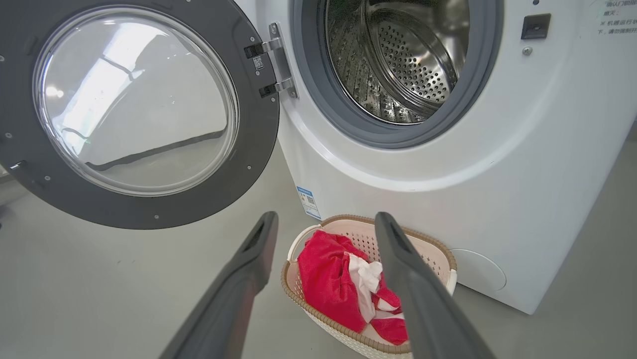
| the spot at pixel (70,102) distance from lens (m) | 0.342 |
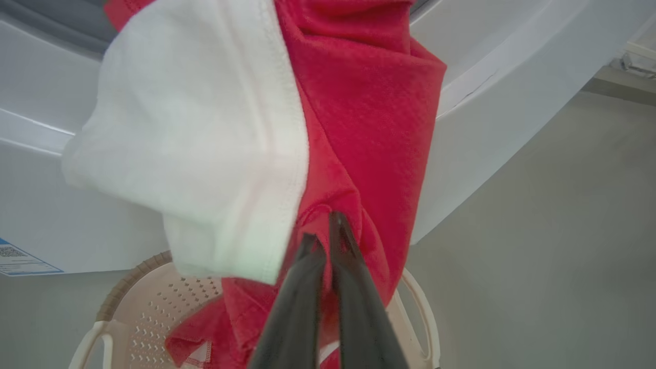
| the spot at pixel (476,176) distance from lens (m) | 0.234 |
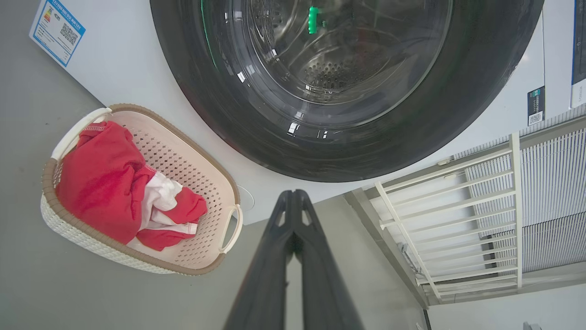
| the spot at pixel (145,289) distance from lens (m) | 0.397 |
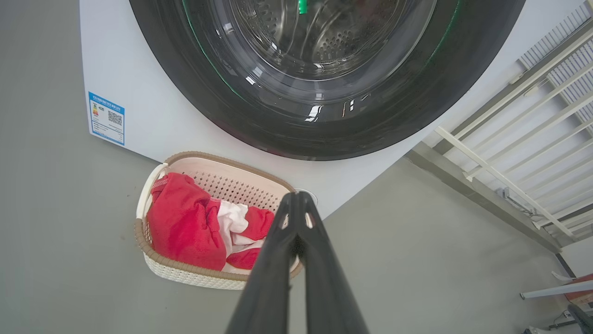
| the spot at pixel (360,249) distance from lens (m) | 0.736 |
